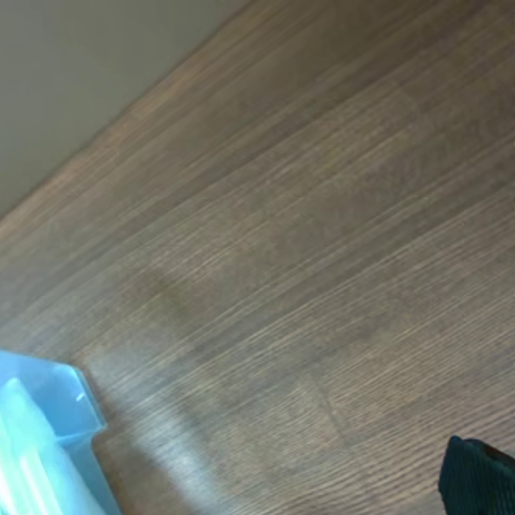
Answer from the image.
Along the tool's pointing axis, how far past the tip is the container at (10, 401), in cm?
17.6 cm

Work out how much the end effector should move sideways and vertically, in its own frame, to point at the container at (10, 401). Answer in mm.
127 mm to the left / 128 mm down

